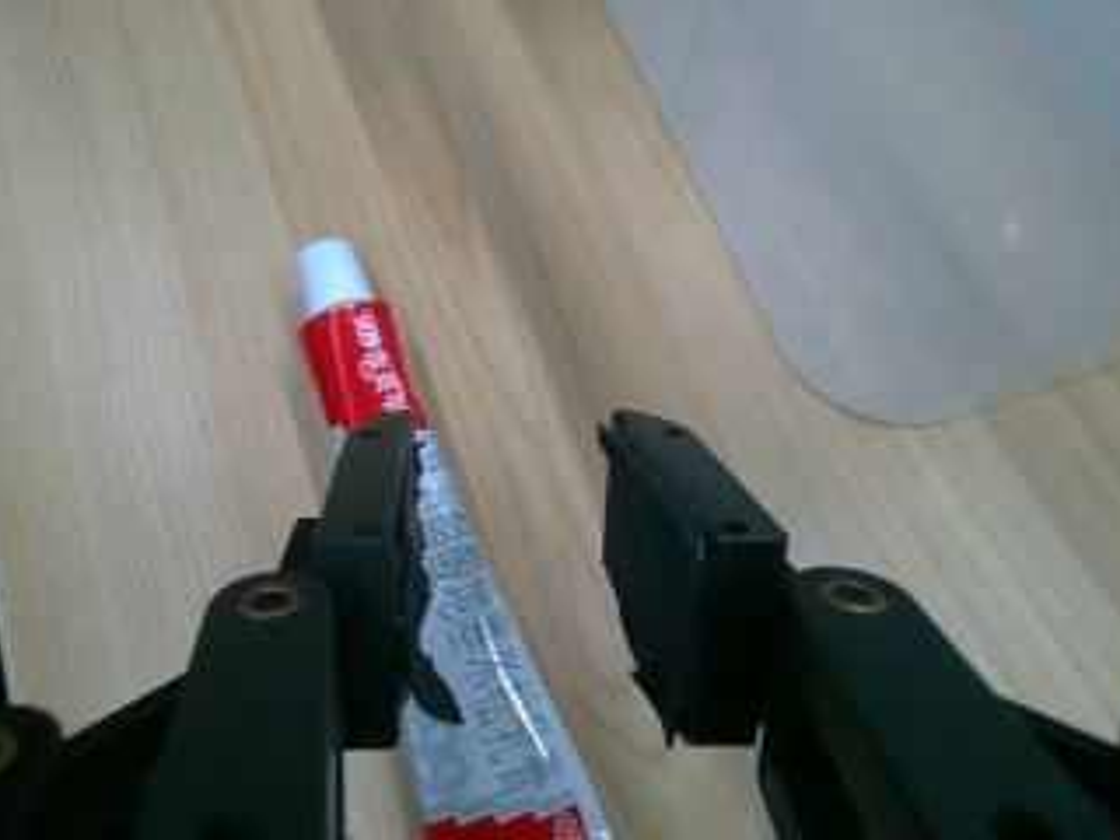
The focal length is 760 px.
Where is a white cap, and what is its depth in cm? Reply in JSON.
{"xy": [334, 285], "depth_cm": 16.1}
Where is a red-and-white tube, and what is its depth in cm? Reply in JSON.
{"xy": [505, 789], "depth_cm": 11.6}
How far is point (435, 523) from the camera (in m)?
0.138
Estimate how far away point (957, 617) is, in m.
0.154
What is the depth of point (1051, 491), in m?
0.162
